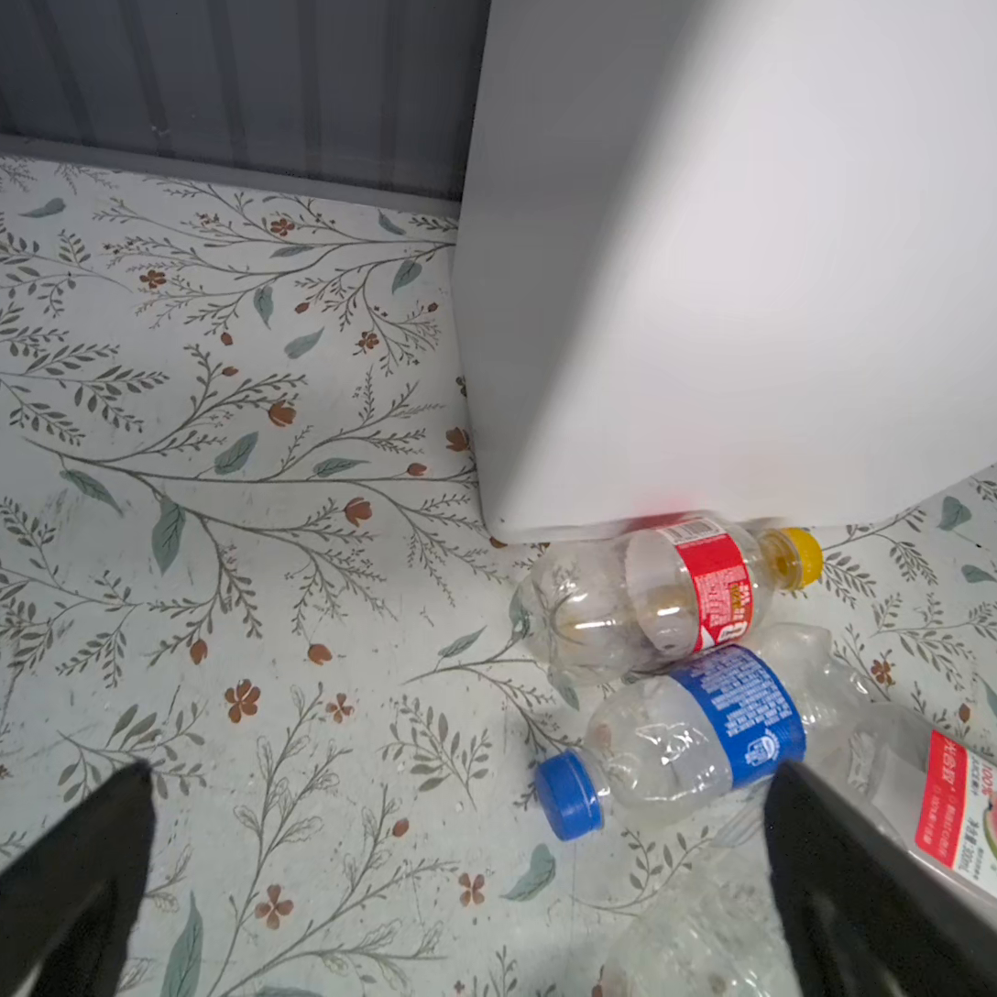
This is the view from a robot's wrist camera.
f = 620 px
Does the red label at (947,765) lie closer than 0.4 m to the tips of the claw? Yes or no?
Yes.
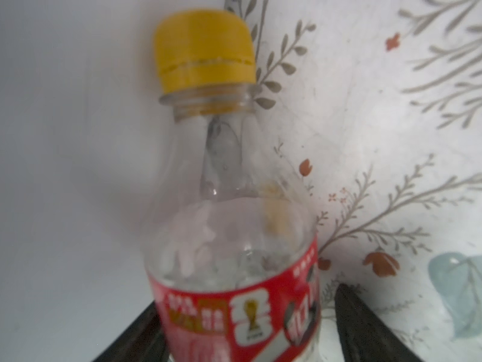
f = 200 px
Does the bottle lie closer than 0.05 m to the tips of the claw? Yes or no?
Yes.
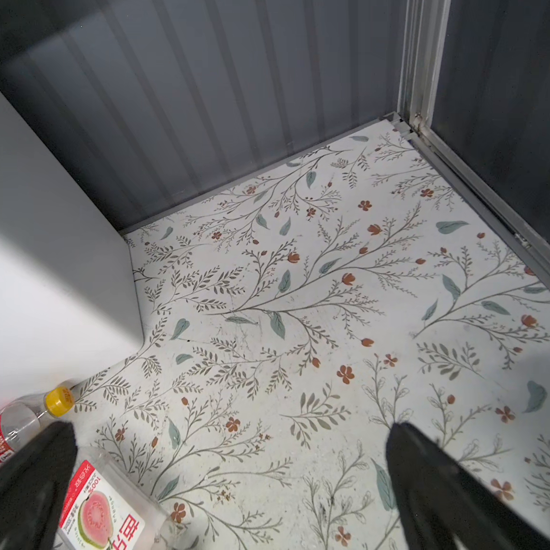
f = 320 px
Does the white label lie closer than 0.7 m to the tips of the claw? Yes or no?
Yes.
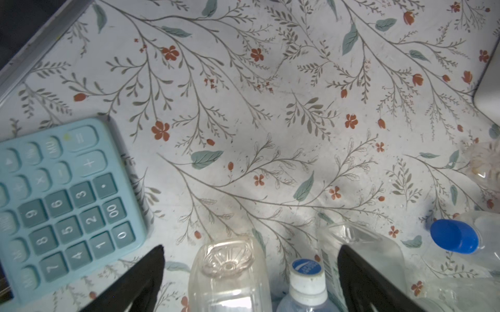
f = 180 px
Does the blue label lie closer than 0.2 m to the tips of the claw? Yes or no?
Yes.
